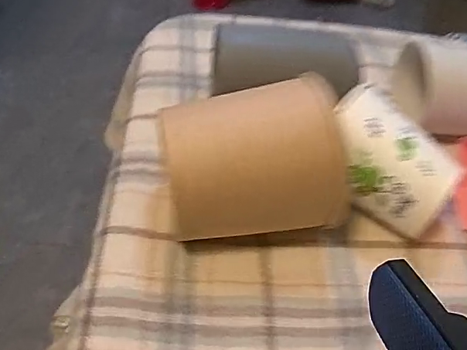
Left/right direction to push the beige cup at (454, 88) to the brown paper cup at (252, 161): left.
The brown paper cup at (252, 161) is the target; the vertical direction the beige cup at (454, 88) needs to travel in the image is down.
